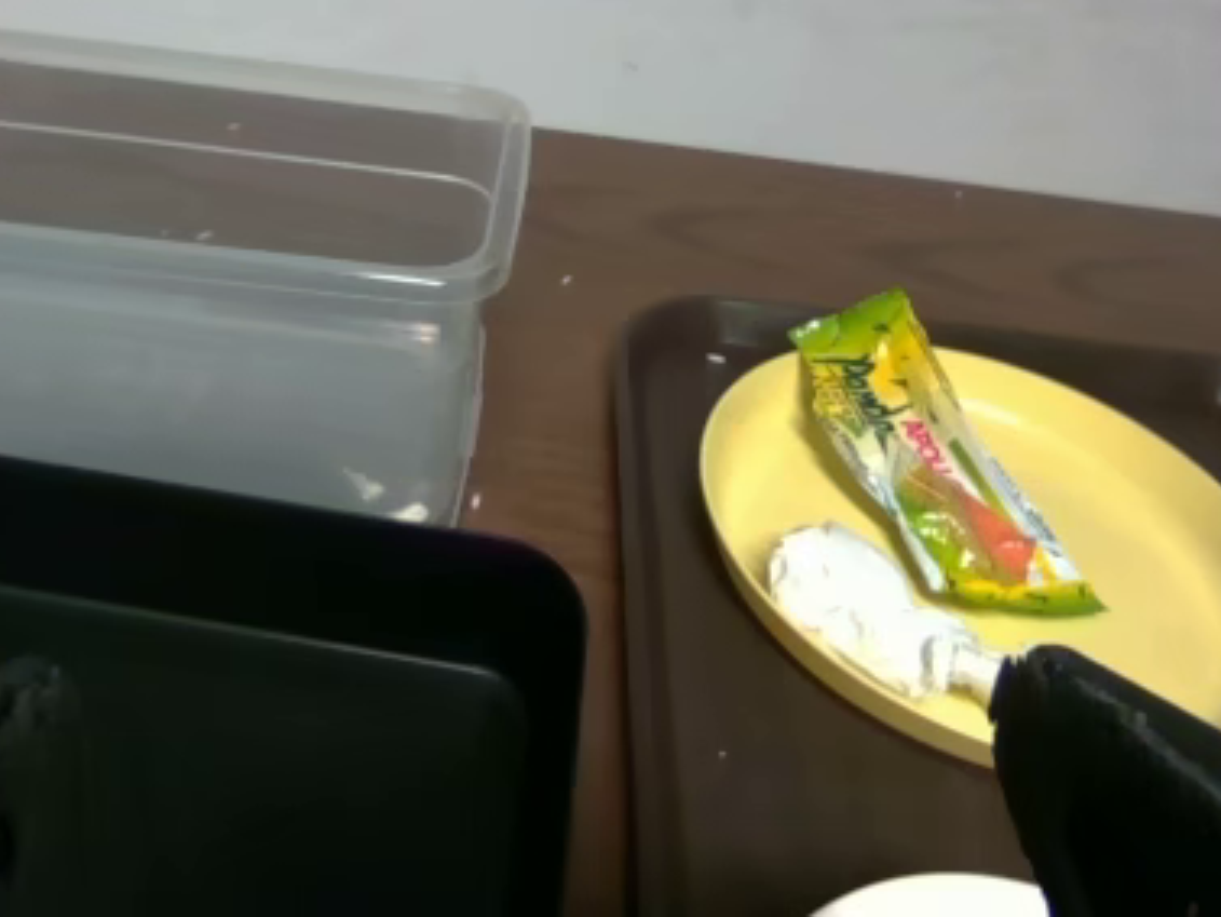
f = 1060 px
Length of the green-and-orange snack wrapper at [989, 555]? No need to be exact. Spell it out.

one hundred twenty-one millimetres

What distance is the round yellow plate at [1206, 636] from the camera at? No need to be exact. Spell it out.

three hundred nineteen millimetres

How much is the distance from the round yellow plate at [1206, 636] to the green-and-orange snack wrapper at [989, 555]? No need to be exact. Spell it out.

seventy millimetres

